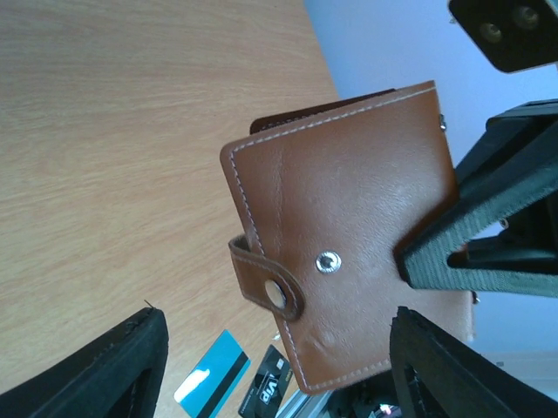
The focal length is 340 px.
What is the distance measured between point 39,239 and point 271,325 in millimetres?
271

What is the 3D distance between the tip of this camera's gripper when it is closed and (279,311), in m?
0.030

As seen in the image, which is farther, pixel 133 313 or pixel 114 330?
pixel 133 313

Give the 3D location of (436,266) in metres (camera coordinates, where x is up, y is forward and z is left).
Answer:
(-0.022, 0.123, -0.058)

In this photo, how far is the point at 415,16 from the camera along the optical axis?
61.7cm

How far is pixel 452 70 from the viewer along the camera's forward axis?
60.8cm

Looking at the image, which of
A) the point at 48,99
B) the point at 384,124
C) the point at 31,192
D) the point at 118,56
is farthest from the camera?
the point at 118,56

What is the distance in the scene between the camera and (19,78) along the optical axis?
0.295 m

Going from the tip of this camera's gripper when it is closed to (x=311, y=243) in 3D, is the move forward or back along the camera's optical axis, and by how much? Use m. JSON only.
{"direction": "forward", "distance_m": 0.026}

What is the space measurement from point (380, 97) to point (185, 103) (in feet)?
1.144

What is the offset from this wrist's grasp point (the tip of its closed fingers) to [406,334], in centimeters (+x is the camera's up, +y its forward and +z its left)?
(0.3, -1.4, -3.0)

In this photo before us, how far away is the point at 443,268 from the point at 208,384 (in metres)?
0.309

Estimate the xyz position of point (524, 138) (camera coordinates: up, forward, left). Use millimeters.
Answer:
(27, 134, -98)

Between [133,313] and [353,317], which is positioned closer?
[353,317]

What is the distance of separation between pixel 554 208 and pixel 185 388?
0.334 meters

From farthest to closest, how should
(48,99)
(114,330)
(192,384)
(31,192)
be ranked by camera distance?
(192,384)
(48,99)
(31,192)
(114,330)

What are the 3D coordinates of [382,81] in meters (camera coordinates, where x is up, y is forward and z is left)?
(0.251, 0.681, -0.213)

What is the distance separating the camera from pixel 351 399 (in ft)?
1.589

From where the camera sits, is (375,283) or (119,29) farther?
(119,29)

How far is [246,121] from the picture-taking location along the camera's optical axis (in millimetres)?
486

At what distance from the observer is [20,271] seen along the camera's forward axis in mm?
264

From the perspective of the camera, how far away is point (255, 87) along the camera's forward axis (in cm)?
51.9

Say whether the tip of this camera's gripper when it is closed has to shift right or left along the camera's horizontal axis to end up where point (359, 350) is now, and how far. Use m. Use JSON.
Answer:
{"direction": "right", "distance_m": 0.031}

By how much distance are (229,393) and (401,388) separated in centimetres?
33.1

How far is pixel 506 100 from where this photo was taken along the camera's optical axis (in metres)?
0.574

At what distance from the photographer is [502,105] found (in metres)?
0.579

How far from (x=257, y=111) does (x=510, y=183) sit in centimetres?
43.3
